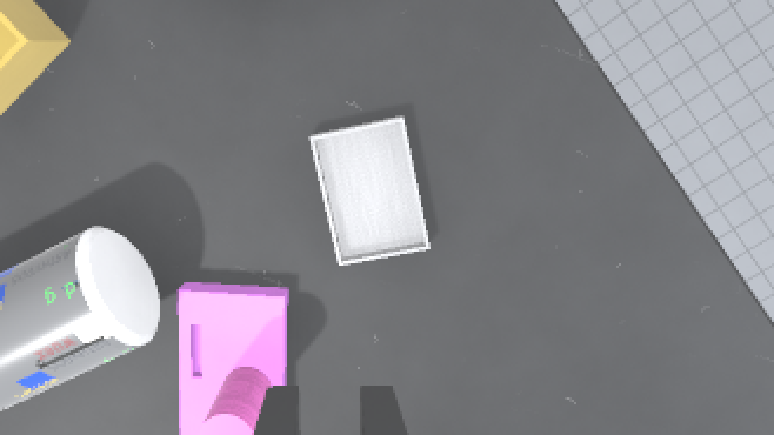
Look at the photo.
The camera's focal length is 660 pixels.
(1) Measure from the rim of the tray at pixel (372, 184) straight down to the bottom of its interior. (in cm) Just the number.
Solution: 0.8
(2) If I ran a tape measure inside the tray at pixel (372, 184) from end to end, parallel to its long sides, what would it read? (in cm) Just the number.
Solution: 6.7
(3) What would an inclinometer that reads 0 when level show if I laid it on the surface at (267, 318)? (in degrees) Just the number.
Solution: 0
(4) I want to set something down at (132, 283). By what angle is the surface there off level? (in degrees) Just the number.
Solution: 90
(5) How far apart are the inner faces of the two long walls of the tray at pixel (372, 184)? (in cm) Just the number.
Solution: 4.5
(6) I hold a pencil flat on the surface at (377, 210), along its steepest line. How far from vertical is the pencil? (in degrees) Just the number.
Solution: 90
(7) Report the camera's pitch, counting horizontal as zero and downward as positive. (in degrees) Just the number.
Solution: 75
